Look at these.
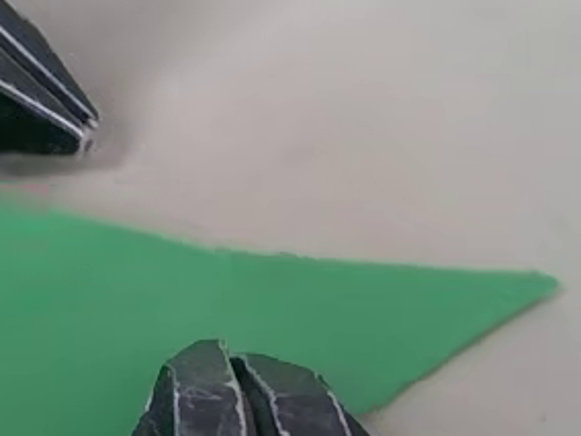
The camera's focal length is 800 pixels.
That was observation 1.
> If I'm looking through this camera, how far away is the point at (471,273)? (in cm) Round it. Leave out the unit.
12
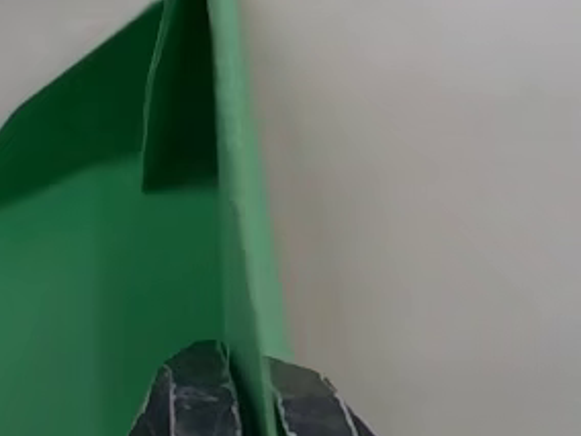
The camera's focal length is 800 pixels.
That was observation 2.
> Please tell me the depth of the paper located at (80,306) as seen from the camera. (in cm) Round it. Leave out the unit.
15
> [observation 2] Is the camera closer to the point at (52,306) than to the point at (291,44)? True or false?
true
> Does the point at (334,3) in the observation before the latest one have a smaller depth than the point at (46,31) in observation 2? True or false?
true
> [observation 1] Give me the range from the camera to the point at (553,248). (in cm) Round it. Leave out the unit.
12
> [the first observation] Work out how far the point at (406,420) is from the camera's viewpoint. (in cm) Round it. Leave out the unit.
10
